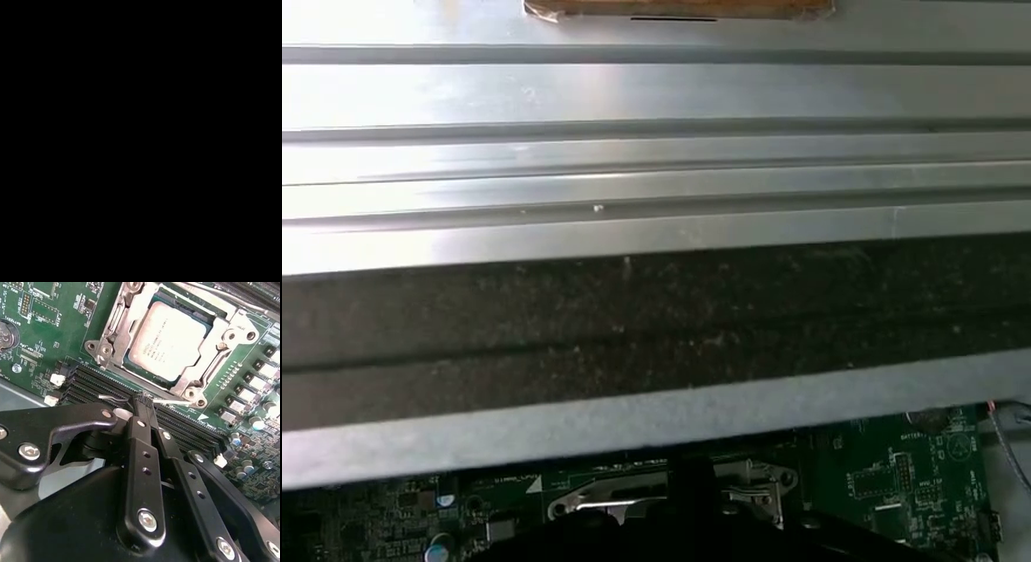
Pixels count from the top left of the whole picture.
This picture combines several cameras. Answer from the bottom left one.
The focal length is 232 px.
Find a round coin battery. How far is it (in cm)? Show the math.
Pixel: (0, 334)
Edges: (3, 319), (3, 349)
Size in the image = 349 - 319 = 30 px
Actual size ≈ 2.2 cm
Depth = focal length · actual size / size in the image = 232 · 2.2 / 30 = 17.0 cm
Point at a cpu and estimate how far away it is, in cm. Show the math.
Pixel: (168, 338)
Edges: (154, 373), (183, 313)
Size in the image = √((183 - 154)² + (373 - 313)²) = 67 px
Actual size ≈ 4.3 cm
Depth = focal length · actual size / size in the image = 232 · 4.3 / 67 = 14.9 cm
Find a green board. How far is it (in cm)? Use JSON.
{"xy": [41, 316], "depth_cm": 16.9}
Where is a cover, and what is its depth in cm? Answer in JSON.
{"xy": [199, 374], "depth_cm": 16.2}
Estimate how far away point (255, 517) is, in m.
0.090
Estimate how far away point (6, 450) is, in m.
0.069
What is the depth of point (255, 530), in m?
0.085
